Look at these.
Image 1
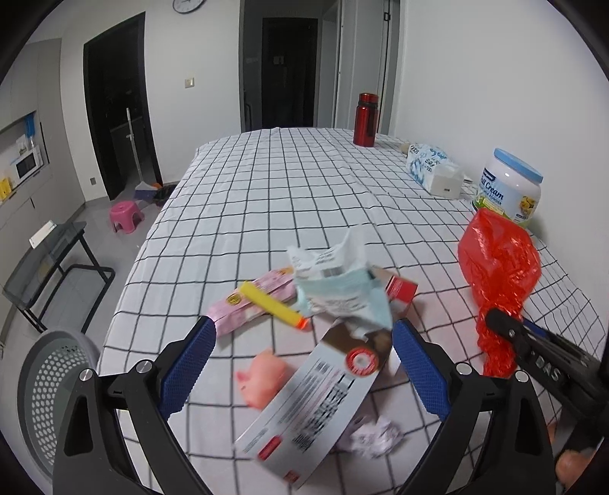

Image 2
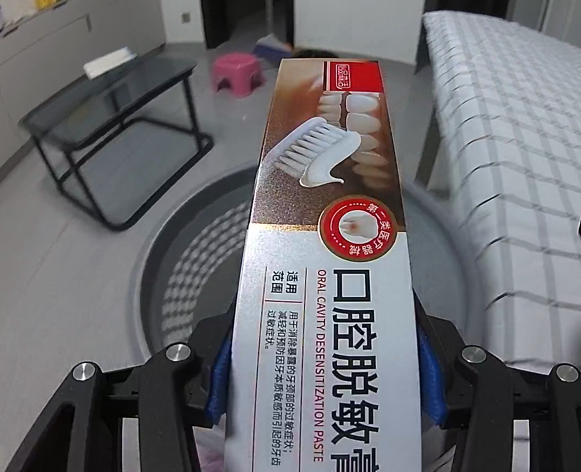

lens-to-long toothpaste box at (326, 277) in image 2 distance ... 96 mm.
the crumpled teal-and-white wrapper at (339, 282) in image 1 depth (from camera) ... 163 mm.
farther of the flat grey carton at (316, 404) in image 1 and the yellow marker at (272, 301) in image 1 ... The yellow marker.
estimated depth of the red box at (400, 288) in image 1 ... 213 mm.
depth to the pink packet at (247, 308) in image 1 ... 214 mm.
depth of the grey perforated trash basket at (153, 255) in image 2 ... 258 mm.
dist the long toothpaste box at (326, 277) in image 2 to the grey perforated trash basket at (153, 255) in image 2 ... 204 mm.
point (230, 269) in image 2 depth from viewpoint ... 362 mm.
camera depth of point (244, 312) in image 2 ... 93 mm.
